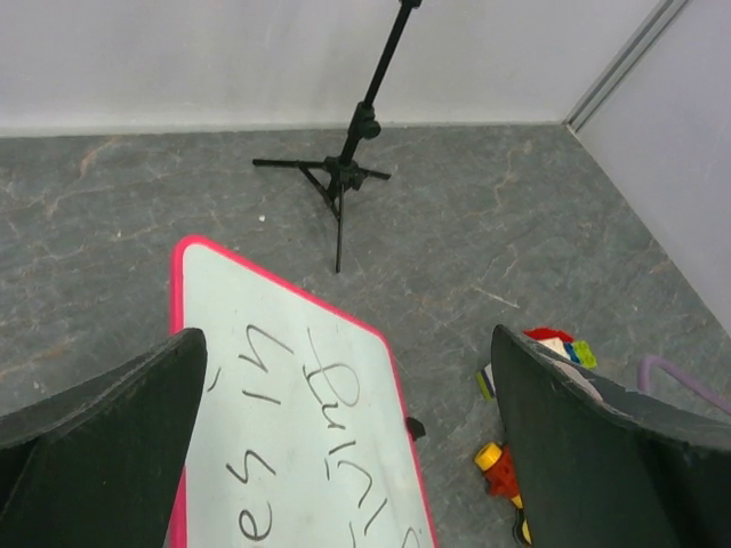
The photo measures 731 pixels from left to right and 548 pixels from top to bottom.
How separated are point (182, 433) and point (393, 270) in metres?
0.492

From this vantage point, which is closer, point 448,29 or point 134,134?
point 134,134

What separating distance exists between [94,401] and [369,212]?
57.3cm

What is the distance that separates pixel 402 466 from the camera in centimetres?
43.3

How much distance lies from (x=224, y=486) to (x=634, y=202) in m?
0.852

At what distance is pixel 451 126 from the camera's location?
815mm

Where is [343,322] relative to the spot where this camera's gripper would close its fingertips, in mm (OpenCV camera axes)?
(-15, 25, 301)

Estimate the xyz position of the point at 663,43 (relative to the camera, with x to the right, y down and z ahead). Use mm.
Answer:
(483, -374, 808)

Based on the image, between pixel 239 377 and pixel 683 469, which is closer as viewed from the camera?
pixel 683 469

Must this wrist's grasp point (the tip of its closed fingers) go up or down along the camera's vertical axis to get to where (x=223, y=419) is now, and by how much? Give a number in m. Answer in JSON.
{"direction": "down", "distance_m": 0.062}

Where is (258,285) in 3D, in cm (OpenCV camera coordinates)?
(-7.8, 0.9, 35.6)

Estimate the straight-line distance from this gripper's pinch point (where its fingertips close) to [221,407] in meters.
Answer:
0.157

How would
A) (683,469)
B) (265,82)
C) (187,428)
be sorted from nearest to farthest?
(683,469) → (187,428) → (265,82)

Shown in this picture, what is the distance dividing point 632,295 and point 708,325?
0.441 feet

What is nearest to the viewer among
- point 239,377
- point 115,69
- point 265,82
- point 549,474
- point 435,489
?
point 549,474

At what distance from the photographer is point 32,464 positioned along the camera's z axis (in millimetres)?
67

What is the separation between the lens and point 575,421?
3.67 inches

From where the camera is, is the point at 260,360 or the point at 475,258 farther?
the point at 475,258

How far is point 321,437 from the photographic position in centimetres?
34.6

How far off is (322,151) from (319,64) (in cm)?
11.2

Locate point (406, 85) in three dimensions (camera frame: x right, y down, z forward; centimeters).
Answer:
(5.9, -28.0, 73.1)

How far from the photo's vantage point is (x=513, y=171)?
79.9 cm

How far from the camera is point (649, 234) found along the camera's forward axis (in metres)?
0.825

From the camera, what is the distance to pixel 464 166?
76.7 centimetres

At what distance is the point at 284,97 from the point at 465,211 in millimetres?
298

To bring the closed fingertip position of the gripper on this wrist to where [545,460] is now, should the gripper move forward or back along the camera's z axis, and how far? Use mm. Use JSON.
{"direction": "back", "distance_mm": 42}

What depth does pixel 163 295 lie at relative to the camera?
19.54 inches
